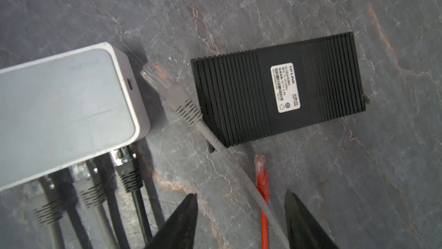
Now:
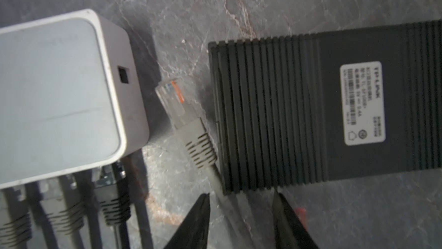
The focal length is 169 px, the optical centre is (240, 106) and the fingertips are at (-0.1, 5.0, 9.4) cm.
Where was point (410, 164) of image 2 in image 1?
[317, 119]
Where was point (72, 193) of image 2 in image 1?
[95, 175]
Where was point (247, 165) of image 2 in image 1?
[222, 132]
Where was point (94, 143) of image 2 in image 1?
[115, 132]
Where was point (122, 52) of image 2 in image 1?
[127, 69]
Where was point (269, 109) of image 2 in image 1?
[232, 96]
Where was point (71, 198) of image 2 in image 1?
[96, 178]
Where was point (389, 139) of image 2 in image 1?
[303, 106]
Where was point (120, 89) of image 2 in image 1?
[130, 93]
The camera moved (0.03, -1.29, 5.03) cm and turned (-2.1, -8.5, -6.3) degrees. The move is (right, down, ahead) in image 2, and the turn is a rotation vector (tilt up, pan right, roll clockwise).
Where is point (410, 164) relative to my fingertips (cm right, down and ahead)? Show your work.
Same point in image 1: (317, 119)
Lens distortion: small
Without the rotation = (317, 119) rotated by (2.1, 8.5, 6.3) degrees = (348, 124)
Disparity in x = 348 - 410 = -62 px
Pixels from centre = 348 - 240 = 108 px
Depth = (focal length * move right - pixels from centre * move ahead) / disparity = (169 * 0.03 - 108 * 5.03) / (-62) = (5.07 - 543.24) / (-62) = -538.17 / (-62) = 8.7 cm
Right of the camera: about 8.7 cm
Down from the camera: about 2.8 cm
Offset = (right, down, depth) - fingertips = (8.7, 2.8, 8.7) - (-0.1, 5.0, 9.4) = (8.8, -2.2, -0.7) cm
Is that point where the fingertips would close? no
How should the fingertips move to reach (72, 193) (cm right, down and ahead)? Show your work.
Same point in image 1: (95, 175)
Lens distortion: small
Without the rotation = (95, 175) rotated by (2.1, 8.5, 6.3) degrees = (130, 148)
Disparity in x = 130 - 72 = 58 px
Pixels from centre = 130 - 240 = -110 px
Depth = (focal length * move right - pixels from centre * move ahead) / disparity = (169 * 0.03 - (-110) * 5.03) / 58 = (5.07 - (-553.3)) / 58 = 558.37 / 58 = 9.6 cm
Right of the camera: about -9.6 cm
Down from the camera: about 4.6 cm
Offset = (right, down, depth) - fingertips = (-9.6, 4.6, 9.6) - (-0.1, 5.0, 9.4) = (-9.5, -0.4, 0.2) cm
Is that point where the fingertips would close? no
